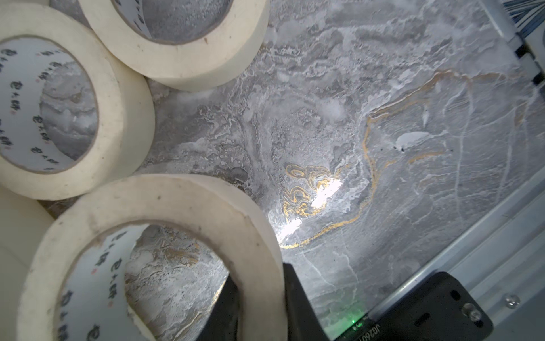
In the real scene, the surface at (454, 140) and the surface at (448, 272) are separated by 4.5 in, point to point.
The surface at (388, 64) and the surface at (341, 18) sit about 2.0 in from each other.
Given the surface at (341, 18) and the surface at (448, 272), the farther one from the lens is the surface at (448, 272).
